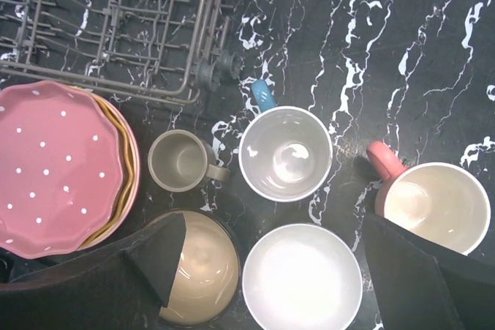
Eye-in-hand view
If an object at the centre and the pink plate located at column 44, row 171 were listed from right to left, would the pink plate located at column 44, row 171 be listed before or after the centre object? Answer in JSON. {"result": "after"}
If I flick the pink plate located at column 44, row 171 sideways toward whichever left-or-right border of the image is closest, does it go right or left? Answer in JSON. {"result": "left"}
